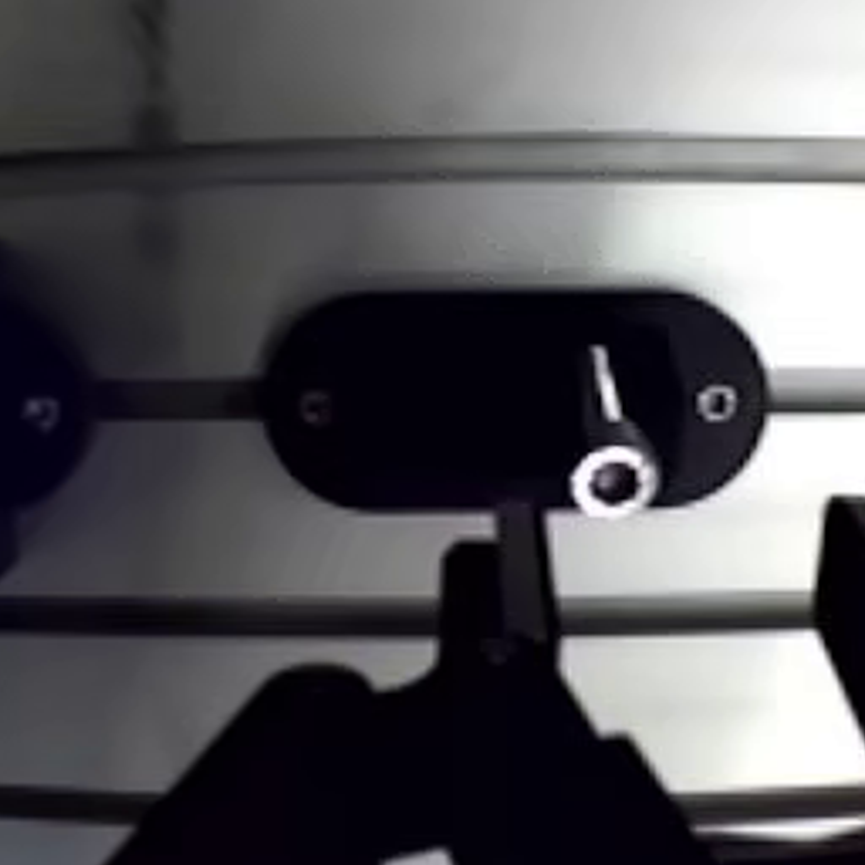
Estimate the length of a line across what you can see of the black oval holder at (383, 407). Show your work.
True size ≈ 10.3 cm
Opposite edges: (265, 424), (765, 424)
Size in the image = 765 - 265 = 500 px
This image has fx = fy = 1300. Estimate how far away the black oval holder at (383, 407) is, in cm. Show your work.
Depth = focal length × true size / size in the image = 1300 × 10.3 / 500 = 26.8 cm
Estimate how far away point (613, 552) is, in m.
0.282
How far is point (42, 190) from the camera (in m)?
0.269
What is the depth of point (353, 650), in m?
0.287
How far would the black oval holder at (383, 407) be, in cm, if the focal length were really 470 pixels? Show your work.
Depth = focal length × true size / size in the image = 470 × 10.3 / 500 = 9.7 cm
